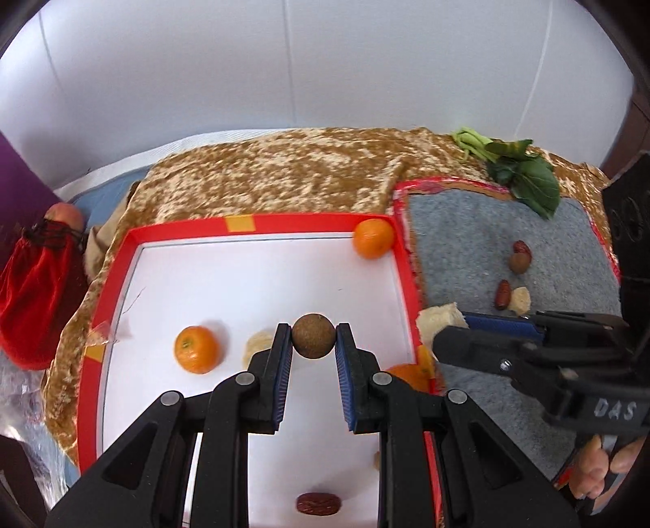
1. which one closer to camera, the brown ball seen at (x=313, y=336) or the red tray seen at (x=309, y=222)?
That would be the brown ball.
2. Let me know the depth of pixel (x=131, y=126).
Its depth is about 0.28 metres.
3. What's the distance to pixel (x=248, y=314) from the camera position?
0.19 metres or so.
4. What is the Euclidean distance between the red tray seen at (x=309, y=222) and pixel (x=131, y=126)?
I'd say 0.35 metres.
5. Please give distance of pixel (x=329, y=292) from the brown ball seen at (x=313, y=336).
The distance is about 0.09 metres.
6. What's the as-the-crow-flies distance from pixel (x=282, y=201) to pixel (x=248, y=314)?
Straight line: 0.12 metres.
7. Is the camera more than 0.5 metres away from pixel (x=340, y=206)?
no
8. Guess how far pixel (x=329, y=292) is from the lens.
Roughly 0.20 metres from the viewpoint.
